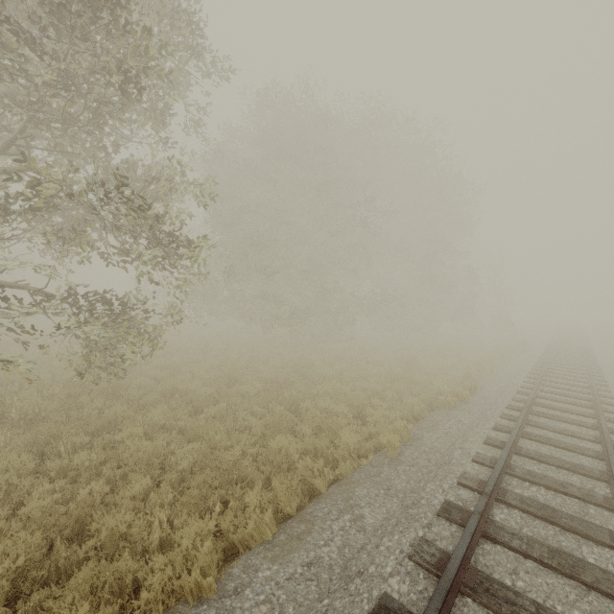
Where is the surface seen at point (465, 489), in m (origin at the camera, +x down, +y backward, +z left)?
(2.96, -4.98, -2.57)

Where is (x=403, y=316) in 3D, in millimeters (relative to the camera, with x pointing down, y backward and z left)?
(679, -22859, -7179)

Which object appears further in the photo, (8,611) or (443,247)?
(443,247)

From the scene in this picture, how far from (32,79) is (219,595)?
9367 mm

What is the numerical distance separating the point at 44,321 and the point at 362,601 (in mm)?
27902

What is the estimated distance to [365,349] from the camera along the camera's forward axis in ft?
61.4

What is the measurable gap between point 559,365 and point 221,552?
18131 mm

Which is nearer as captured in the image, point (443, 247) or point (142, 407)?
point (142, 407)

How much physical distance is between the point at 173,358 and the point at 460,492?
491 inches

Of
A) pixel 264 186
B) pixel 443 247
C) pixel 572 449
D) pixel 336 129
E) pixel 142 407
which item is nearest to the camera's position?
pixel 572 449

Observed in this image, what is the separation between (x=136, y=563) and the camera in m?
3.77

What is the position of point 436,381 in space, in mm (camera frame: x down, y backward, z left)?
(2990, -12344, -5227)

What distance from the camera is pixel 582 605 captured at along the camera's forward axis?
3.15 meters

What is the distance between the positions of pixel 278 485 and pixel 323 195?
1515 centimetres

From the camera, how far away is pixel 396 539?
391cm

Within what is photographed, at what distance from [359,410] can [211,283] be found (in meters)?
13.4

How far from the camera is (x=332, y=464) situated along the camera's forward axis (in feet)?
21.4

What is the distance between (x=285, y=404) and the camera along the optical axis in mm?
9305

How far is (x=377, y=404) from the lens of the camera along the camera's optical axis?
30.5ft

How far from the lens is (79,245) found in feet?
20.3

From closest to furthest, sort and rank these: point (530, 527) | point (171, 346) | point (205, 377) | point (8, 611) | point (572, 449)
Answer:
point (8, 611), point (530, 527), point (572, 449), point (205, 377), point (171, 346)

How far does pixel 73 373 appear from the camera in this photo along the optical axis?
10344 mm

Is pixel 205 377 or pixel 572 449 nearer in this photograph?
pixel 572 449
